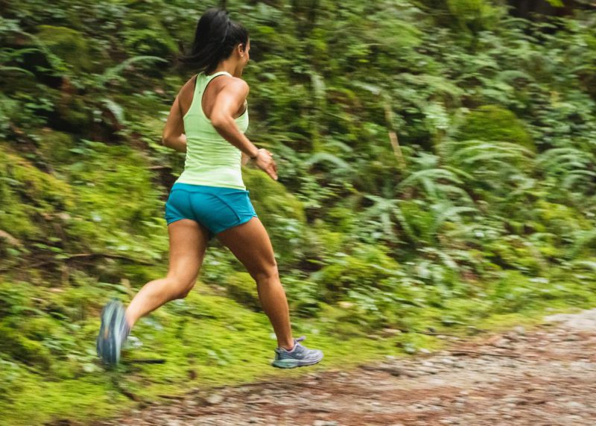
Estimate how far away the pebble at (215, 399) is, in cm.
953.9
